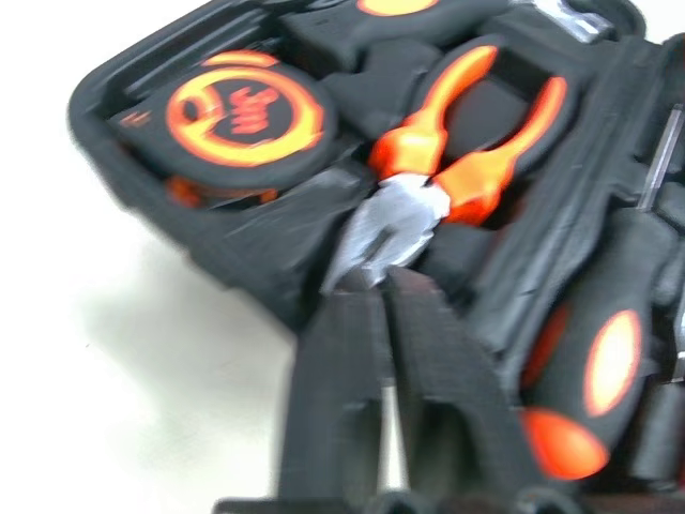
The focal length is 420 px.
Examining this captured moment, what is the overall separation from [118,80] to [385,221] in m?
0.09

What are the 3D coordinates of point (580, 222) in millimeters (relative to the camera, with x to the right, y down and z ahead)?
(70, -10, 124)

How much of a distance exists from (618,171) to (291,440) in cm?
13.8

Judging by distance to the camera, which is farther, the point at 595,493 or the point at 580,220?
the point at 580,220

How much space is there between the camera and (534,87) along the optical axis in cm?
16.2

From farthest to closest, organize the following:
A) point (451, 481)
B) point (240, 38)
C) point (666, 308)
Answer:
point (240, 38) → point (666, 308) → point (451, 481)

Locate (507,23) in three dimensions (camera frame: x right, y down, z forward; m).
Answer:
(0.071, -0.101, 0.180)

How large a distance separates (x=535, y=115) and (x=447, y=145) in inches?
1.43

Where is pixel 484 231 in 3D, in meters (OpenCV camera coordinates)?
(0.041, -0.007, 0.121)

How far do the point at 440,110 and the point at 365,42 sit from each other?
4.1 centimetres

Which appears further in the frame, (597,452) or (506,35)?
(506,35)

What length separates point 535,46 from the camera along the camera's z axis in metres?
0.17

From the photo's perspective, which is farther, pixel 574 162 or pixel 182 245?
pixel 574 162

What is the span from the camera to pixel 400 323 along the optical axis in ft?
0.23

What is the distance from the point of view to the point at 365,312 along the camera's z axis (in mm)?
74

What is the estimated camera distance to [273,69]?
138mm

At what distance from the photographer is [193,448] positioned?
12.8cm

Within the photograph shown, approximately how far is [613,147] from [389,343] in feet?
0.40

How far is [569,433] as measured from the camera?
0.320ft

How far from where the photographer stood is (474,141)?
14.6 cm

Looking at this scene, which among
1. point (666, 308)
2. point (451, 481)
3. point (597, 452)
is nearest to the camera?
point (451, 481)

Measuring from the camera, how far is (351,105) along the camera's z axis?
5.59 inches

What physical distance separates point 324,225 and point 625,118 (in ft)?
0.40
